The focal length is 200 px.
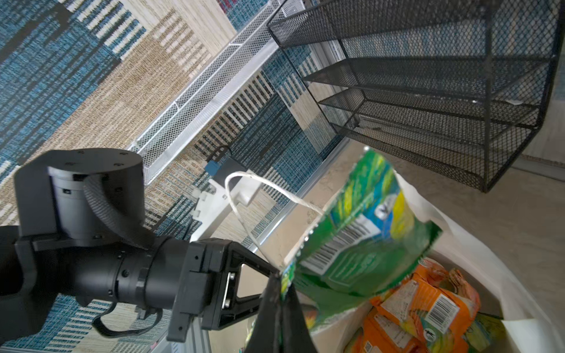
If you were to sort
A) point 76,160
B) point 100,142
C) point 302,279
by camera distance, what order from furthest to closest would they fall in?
point 100,142 → point 76,160 → point 302,279

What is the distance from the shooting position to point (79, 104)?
367mm

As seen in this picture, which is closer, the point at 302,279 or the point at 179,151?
the point at 302,279

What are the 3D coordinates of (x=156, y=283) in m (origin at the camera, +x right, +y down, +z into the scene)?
(-0.100, 0.084, 0.163)

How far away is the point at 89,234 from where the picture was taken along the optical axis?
14.7 cm

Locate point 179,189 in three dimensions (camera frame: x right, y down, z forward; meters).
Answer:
(-0.258, 0.038, 0.513)

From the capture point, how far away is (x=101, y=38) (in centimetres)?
34.9

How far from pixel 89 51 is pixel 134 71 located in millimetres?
64

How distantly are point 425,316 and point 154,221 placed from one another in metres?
0.568

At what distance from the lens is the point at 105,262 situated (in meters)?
0.162

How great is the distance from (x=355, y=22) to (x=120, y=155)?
0.885ft

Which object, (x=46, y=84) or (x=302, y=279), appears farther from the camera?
(x=46, y=84)

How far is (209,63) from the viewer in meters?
0.423

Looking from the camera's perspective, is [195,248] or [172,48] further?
[172,48]

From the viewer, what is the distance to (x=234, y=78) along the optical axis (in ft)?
1.413

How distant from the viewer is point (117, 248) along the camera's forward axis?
171 mm

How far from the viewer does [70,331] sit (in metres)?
0.509

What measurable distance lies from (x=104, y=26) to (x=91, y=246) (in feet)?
1.242

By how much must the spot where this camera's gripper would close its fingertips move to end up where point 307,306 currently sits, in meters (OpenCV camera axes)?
(0.014, 0.010, 0.002)

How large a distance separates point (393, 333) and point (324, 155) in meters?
0.504

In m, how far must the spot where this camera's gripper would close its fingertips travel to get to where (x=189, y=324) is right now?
0.098

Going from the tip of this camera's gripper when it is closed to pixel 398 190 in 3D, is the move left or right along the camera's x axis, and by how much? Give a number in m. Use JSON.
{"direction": "right", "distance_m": 0.055}

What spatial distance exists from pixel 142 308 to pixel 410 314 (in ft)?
0.927

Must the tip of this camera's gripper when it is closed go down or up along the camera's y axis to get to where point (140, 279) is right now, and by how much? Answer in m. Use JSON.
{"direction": "down", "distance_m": 0.029}

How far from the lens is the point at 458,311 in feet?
0.694

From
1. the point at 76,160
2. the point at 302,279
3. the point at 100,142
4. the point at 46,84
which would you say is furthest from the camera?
the point at 100,142

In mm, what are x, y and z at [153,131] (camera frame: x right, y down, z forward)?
(-259, -83, 409)
